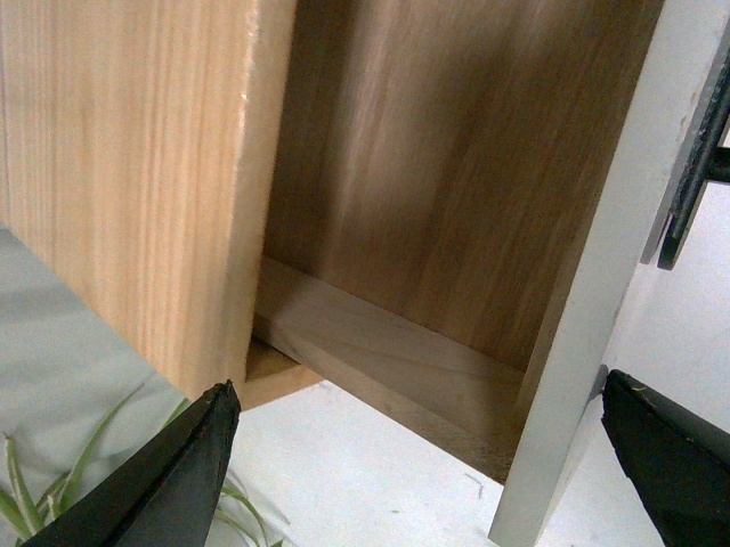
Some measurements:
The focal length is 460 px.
Question: Depth ordering question: the spot at pixel (497, 57) in front of the spot at pixel (671, 458) relative to the camera?
Answer: No

Question: Quick one: depth of the spot at pixel (335, 51)?
Answer: 19.0 centimetres

Question: Please determine whether the spot at pixel (527, 491) is closer to the camera than the spot at pixel (449, 501).
Answer: Yes

Question: camera to the spot at pixel (176, 447) longer than camera to the spot at pixel (124, 48)?
Answer: No

Question: need distance the spot at pixel (497, 57) to the spot at pixel (449, 501)
Answer: 30.2 centimetres

Question: Can you measure the spot at pixel (671, 458) to the spot at pixel (527, 491)?
Answer: 2.8 centimetres

